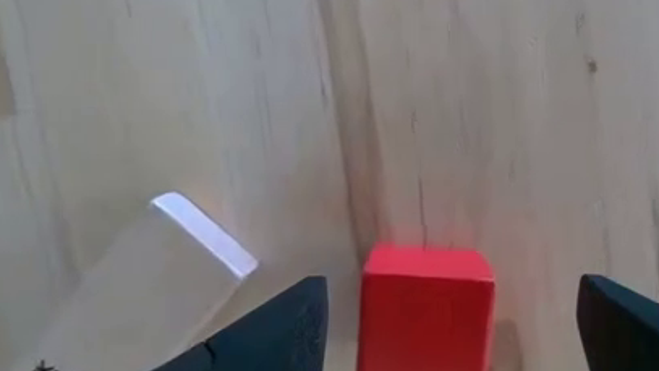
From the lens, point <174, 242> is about 13.6 centimeters away.
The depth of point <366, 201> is 14.2 centimeters.
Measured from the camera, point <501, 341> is 13.9 centimeters away.
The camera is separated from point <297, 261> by 14.6 centimeters.
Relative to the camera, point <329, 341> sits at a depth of 14.7 centimeters.
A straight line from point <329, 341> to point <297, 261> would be 2.4 centimeters long.
